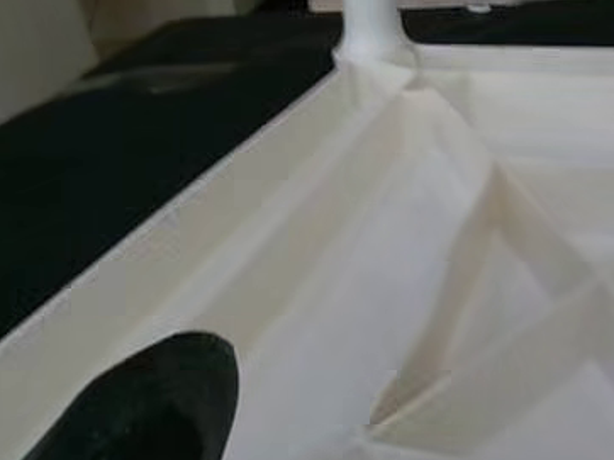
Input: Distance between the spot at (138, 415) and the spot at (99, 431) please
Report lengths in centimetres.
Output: Roughly 0.4 centimetres
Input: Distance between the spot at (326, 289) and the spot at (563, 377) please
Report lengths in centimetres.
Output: Roughly 8.4 centimetres
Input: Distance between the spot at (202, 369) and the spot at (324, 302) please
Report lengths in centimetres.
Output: Roughly 14.1 centimetres
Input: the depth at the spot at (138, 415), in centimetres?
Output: Roughly 7.5 centimetres
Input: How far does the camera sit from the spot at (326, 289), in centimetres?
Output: Roughly 23.3 centimetres
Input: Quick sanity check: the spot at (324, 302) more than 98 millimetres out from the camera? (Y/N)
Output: Y
